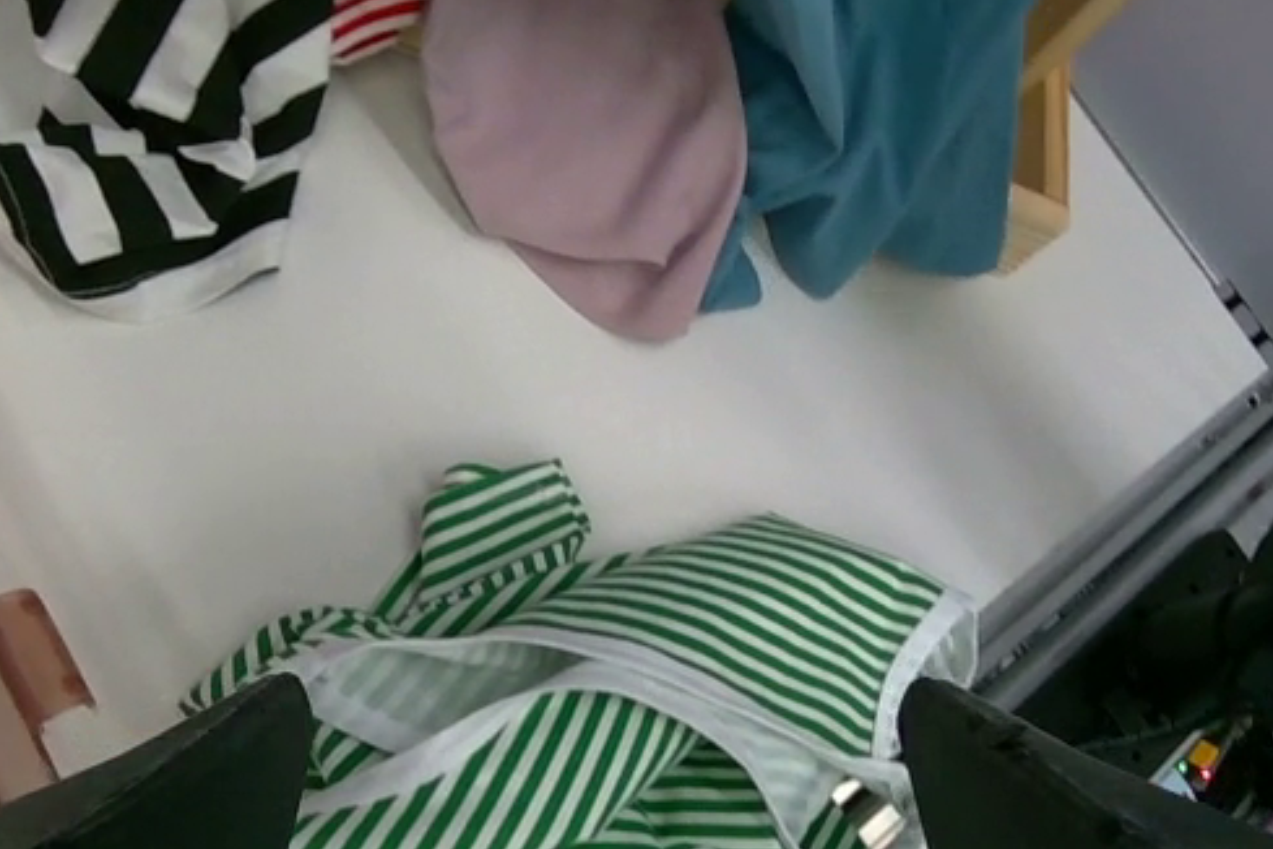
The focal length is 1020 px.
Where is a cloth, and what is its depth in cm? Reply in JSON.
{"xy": [579, 55], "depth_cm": 45.1}
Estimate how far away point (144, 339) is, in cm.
41.4
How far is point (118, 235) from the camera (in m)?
0.386
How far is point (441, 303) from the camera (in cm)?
46.2
